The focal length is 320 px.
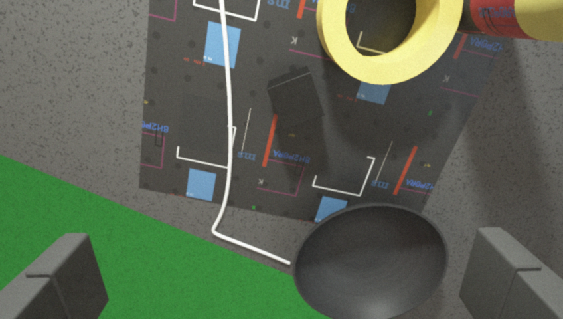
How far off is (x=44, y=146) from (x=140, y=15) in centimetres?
18.8

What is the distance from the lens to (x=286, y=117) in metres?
0.296

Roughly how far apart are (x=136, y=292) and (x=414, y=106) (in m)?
1.569

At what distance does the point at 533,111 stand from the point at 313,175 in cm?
24.5

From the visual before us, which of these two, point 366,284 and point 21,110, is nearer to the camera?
point 21,110

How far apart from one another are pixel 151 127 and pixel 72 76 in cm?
9.0

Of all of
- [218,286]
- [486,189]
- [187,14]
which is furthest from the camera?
[218,286]

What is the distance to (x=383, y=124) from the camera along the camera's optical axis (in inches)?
13.51

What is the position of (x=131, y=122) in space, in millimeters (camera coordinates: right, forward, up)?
(-163, 343, 40)

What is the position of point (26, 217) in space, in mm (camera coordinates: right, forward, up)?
(-1061, 1309, -241)

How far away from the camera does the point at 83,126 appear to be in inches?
13.58

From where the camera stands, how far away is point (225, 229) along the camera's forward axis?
0.401 metres

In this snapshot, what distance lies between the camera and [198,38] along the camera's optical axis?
307 millimetres

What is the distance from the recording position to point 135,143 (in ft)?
1.158

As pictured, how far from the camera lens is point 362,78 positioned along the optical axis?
0.904 ft

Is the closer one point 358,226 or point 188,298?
point 358,226

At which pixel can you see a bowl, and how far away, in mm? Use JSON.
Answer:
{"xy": [370, 262], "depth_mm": 417}

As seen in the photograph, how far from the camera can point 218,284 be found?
4.792ft

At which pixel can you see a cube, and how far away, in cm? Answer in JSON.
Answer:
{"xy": [295, 98], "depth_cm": 28.9}
